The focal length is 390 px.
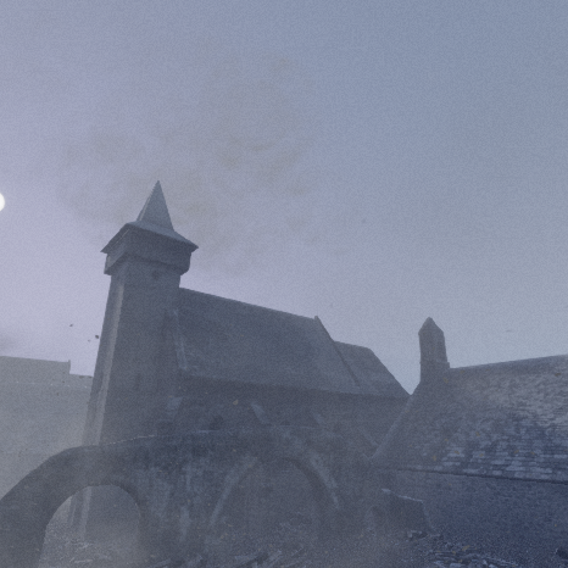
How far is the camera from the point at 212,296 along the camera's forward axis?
2632 centimetres

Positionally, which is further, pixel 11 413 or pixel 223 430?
pixel 11 413

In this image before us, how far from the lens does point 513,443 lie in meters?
18.9

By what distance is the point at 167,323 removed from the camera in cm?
2179

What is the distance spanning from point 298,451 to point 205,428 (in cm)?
503

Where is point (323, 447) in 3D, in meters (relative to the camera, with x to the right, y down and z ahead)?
(1.82, 7.58, 17.59)

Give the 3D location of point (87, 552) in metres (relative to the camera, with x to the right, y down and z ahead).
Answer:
(-7.22, 9.94, 14.25)

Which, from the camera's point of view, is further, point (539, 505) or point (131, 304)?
point (131, 304)

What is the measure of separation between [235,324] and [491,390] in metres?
16.3

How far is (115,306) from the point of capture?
21811 millimetres

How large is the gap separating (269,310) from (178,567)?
1792cm

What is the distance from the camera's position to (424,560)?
561 inches

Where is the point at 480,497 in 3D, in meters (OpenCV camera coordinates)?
(9.50, 10.40, 18.30)

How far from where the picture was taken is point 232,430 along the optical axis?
15.7m

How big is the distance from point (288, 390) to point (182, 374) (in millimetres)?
6965

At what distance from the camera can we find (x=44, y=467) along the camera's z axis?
39.0 feet

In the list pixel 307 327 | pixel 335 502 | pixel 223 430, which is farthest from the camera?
pixel 307 327

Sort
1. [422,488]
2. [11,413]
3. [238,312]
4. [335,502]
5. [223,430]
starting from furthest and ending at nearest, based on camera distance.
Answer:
[11,413]
[238,312]
[422,488]
[335,502]
[223,430]

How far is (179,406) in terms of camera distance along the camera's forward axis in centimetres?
1811

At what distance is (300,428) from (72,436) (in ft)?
92.8

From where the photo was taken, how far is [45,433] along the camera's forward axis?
34.9 m

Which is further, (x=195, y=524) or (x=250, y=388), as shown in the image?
(x=250, y=388)

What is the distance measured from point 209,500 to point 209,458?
142cm
